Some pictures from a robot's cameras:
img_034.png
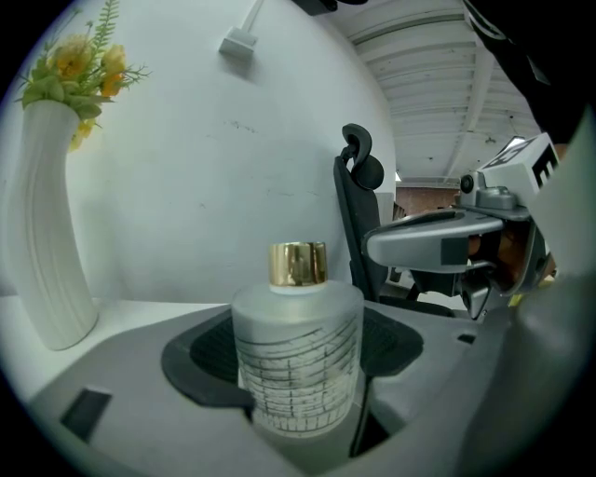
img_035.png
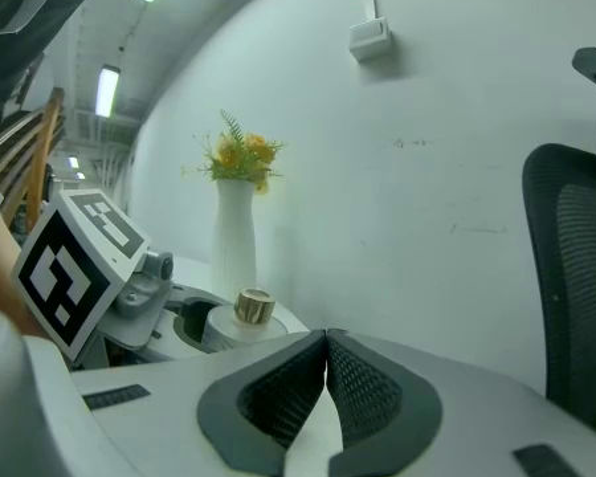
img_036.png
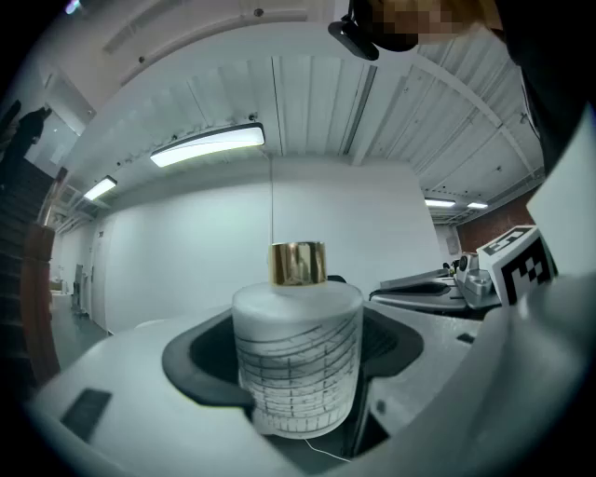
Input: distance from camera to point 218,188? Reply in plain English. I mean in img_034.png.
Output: It's about 23.2cm away.
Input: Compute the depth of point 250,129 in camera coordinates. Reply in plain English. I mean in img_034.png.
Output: It's about 25.4cm away.
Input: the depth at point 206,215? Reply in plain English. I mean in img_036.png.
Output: The camera is 134.6cm from point 206,215.
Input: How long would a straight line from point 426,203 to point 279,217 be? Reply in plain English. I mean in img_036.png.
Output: I'd say 194.3cm.
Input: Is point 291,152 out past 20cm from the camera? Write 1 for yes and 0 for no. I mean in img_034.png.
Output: 1
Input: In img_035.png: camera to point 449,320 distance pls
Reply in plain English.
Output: Somewhere near 25.3cm.
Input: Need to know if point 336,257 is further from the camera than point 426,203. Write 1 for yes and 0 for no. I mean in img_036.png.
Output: 0
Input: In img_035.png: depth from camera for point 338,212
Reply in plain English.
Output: Point 338,212 sits about 37.5cm away.
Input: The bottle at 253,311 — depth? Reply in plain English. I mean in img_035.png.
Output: I'd estimate 15.1cm.
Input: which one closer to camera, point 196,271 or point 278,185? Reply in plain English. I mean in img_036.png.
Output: Point 196,271 is the nearer one.
